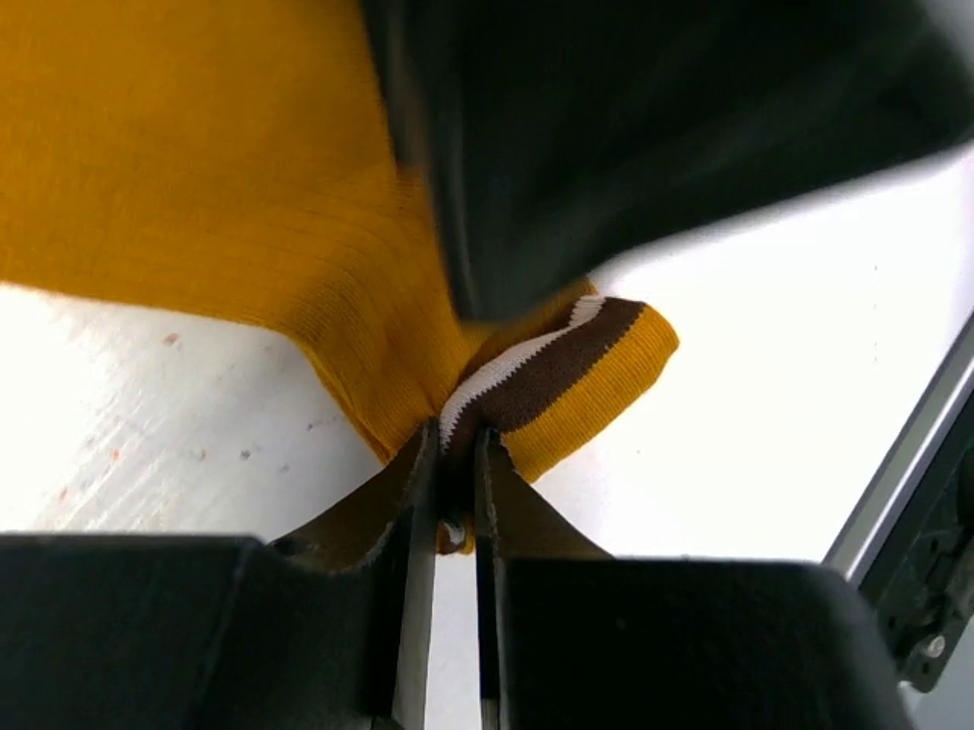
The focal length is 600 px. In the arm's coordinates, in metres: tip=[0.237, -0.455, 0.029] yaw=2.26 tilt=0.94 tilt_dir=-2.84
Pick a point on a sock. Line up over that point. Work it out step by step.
Sock: pixel (198, 166)
Where the gripper would land: (461, 439)
Error right in the image ≈ -0.059 m
Error up in the image ≈ 0.063 m
Image right, in the arm's axes = (cos(yaw), sin(yaw)) = (cos(2.26), sin(2.26)) = (-0.636, 0.772)
Image up, in the arm's axes = (-sin(yaw), cos(yaw)) = (-0.772, -0.636)
Move = error right · image right + error up · image up = -0.059 · (-0.636, 0.772) + 0.063 · (-0.772, -0.636) = (-0.011, -0.086) m
New position = tip + move = (0.237, -0.455) + (-0.011, -0.086) = (0.226, -0.541) m
Distance to move = √((-0.011)² + (-0.086)²) = 0.087 m
Lined up before the move (within 0.02 m)? 0.087 ≥ 0.02, so no
